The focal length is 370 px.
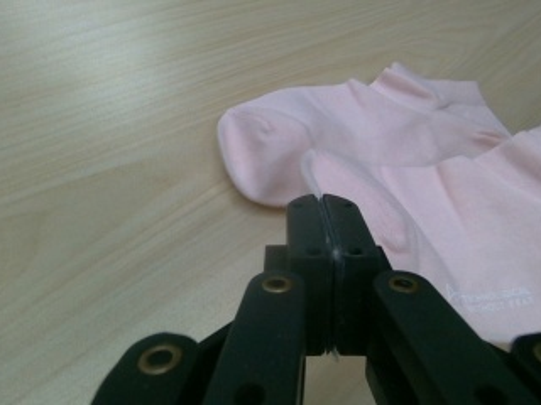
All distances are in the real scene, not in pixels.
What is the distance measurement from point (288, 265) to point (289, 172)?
10.0 centimetres

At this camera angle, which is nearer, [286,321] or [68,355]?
[286,321]

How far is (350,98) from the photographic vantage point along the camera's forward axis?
22.1 cm

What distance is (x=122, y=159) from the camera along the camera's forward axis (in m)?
0.178

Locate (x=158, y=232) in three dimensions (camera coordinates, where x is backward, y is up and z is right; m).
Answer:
(-0.160, -0.013, -0.048)

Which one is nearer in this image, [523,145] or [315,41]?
[523,145]

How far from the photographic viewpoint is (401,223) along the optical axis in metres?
0.149

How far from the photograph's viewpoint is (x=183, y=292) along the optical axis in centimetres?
14.6

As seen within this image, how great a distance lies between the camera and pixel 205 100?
0.209 metres

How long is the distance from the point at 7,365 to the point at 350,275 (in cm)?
12.1

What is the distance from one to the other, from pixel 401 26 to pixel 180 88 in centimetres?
19.4

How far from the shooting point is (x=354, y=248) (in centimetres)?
8.1

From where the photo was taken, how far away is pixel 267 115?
0.618ft

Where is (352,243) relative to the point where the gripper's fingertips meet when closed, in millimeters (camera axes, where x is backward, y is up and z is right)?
(30, -2, 5)

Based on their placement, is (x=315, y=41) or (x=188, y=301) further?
(x=315, y=41)

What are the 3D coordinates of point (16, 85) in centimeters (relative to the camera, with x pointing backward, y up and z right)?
(-19.3, 6.1, -13.1)

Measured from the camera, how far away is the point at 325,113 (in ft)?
0.684

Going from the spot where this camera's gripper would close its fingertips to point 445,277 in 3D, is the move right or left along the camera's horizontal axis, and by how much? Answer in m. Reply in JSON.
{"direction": "right", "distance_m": 0.057}

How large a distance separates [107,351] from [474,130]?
0.226 metres

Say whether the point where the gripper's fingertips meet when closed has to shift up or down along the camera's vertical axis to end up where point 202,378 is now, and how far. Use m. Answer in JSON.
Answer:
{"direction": "down", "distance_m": 0.020}

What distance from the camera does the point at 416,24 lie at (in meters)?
0.299

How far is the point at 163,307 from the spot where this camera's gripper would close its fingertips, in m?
0.070

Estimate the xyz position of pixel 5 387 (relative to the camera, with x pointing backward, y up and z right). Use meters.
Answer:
(-0.121, -0.060, -0.086)

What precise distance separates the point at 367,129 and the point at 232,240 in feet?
0.345

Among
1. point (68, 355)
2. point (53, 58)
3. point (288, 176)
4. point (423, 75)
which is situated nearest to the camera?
point (68, 355)

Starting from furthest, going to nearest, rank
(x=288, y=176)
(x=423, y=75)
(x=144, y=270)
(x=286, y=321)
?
(x=423, y=75), (x=288, y=176), (x=144, y=270), (x=286, y=321)

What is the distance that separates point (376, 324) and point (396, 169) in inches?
5.13
